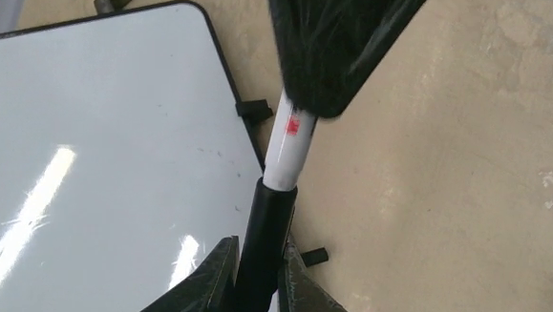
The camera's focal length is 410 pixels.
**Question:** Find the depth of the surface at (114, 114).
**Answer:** 370 millimeters

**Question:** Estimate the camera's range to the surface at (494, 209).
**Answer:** 339 millimeters

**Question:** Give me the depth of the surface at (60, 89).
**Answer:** 367 millimeters

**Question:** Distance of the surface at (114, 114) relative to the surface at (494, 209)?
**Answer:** 339 millimeters

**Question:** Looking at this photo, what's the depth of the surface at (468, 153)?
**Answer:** 351 millimeters

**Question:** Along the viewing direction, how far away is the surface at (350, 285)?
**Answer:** 369 millimeters

